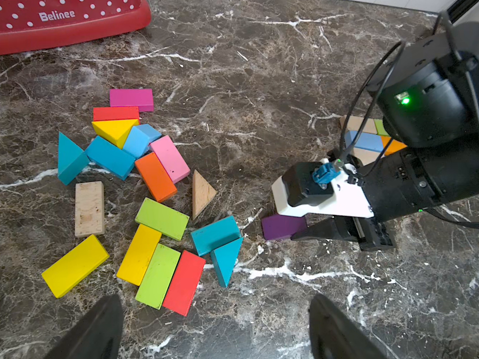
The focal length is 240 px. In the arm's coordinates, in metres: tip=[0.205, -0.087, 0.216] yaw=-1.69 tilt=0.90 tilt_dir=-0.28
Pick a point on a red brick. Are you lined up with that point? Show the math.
Red brick: at (184, 282)
Spot straight below the gripper: (178, 294)
Error right in the picture: about 0.006 m
Error up in the picture: about 0.012 m
Picture right, in the arm's axes = (cos(yaw), sin(yaw)) = (cos(-1.69), sin(-1.69)) = (-0.119, -0.993)
Picture up, in the arm's axes = (-sin(yaw), cos(yaw)) = (0.993, -0.119)
Move = error right * picture right + error up * picture up = 0.006 * (-0.119, -0.993) + 0.012 * (0.993, -0.119) = (0.011, -0.007) m
Goal = tip + move = (0.205, -0.087) + (0.011, -0.007) = (0.216, -0.094) m
Length of the move = sqrt(0.011^2 + (-0.007)^2) = 0.013 m
Lined up (within 0.02 m)? 0.013 < 0.02, so yes
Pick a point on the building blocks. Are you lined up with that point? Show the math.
Building blocks: at (157, 175)
Spot straight below the gripper: (178, 294)
Error right in the picture: about -0.036 m
Error up in the picture: about 0.132 m
Picture right, in the arm's axes = (cos(yaw), sin(yaw)) = (cos(-1.69), sin(-1.69)) = (-0.119, -0.993)
Picture up, in the arm's axes = (-sin(yaw), cos(yaw)) = (0.993, -0.119)
Move = error right * picture right + error up * picture up = -0.036 * (-0.119, -0.993) + 0.132 * (0.993, -0.119) = (0.135, 0.020) m
Goal = tip + move = (0.205, -0.087) + (0.135, 0.020) = (0.340, -0.067) m
Length of the move = sqrt(0.135^2 + 0.020^2) = 0.136 m
Lined up (within 0.02 m)? 0.136 >= 0.02, so no
